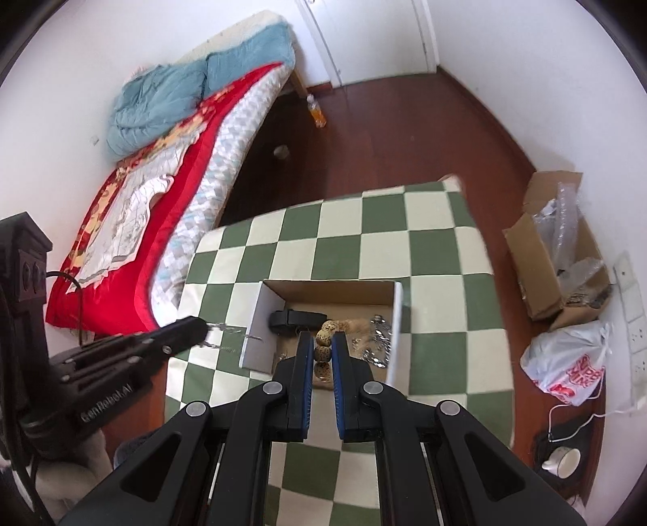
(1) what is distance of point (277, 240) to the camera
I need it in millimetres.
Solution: 460 mm.
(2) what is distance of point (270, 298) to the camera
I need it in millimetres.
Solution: 352 mm.
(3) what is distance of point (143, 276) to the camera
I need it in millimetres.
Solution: 494 mm.
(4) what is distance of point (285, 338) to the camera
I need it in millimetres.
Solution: 363 mm.
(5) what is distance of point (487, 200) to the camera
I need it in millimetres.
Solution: 843 mm.
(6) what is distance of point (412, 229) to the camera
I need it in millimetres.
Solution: 376 mm.
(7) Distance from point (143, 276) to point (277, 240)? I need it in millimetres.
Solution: 357 mm.
